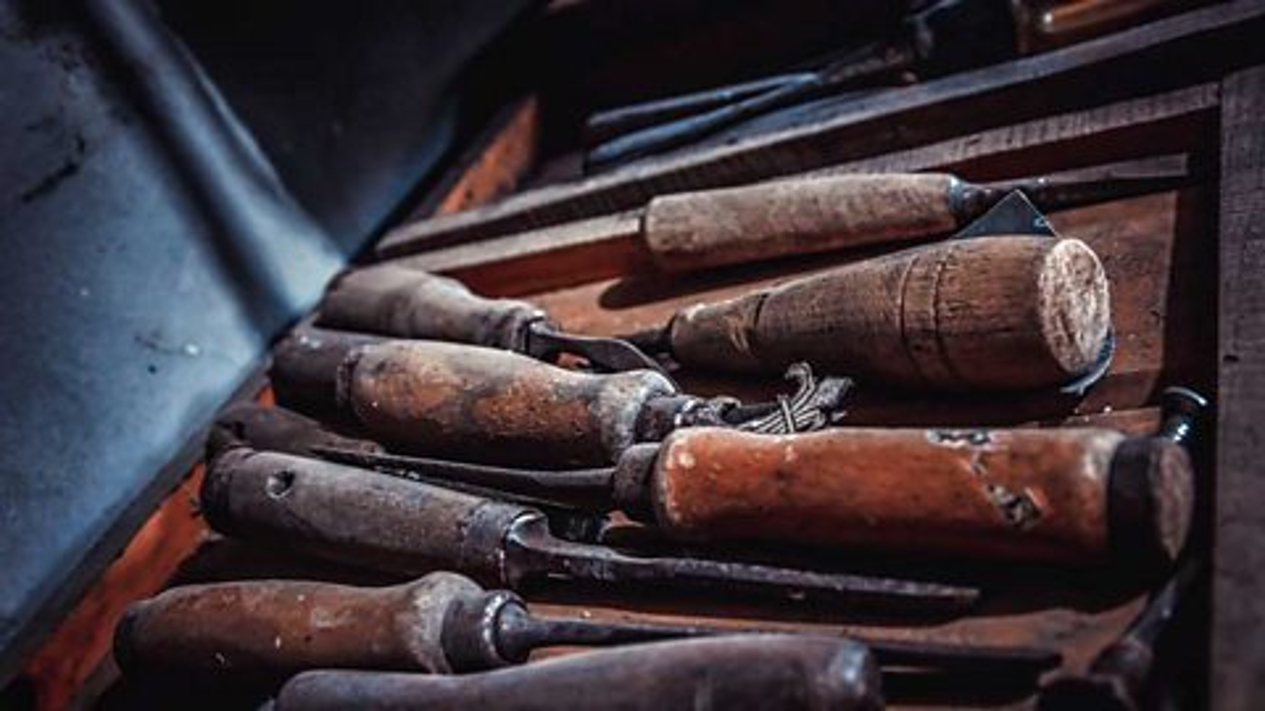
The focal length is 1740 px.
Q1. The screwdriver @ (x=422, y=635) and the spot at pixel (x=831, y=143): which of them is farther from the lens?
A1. spot at pixel (x=831, y=143)

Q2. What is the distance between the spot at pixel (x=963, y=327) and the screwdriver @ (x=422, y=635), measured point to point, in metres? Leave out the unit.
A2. 0.161

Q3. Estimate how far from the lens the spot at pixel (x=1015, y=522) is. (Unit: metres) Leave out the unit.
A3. 0.404

